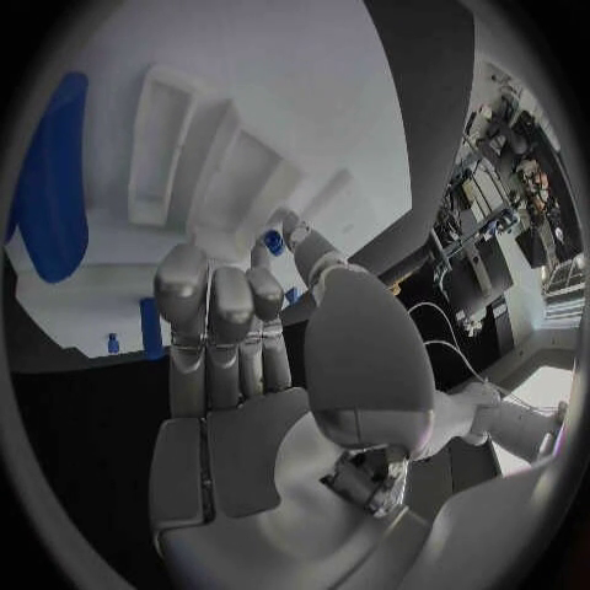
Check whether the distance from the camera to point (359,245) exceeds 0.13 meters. yes
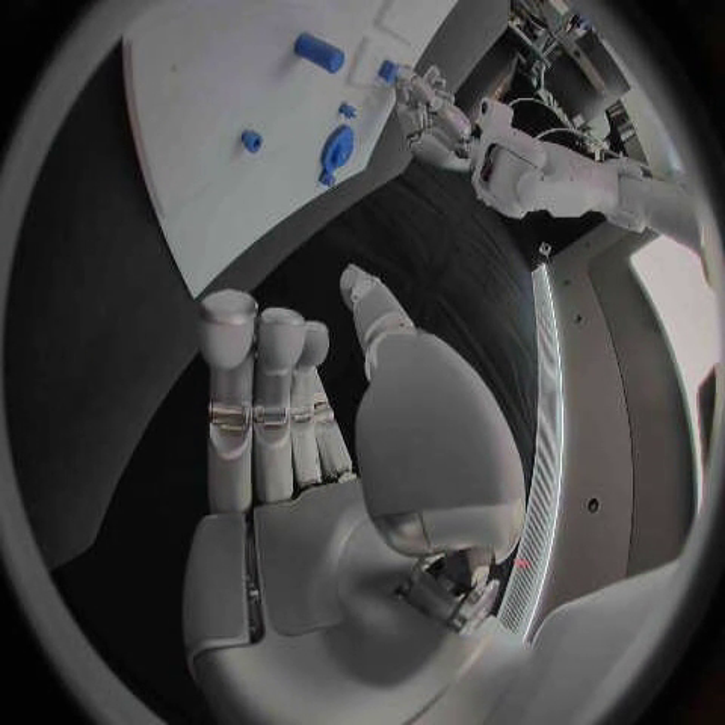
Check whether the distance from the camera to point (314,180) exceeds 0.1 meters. yes
